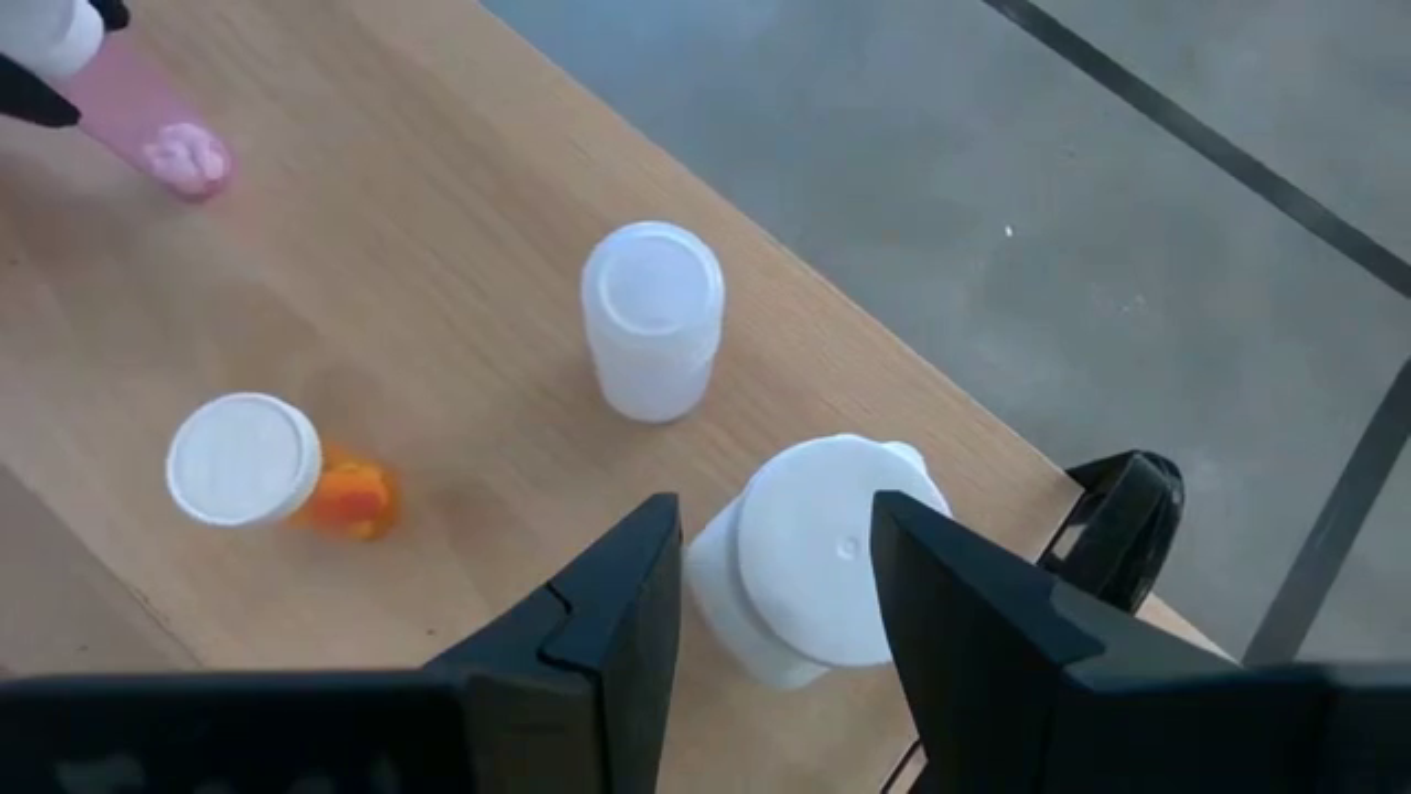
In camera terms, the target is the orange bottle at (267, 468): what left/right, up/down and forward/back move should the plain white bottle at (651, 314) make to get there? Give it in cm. Left by 7.3 cm, down by 3.2 cm, back by 1.7 cm.
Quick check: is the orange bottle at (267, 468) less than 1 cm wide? No.
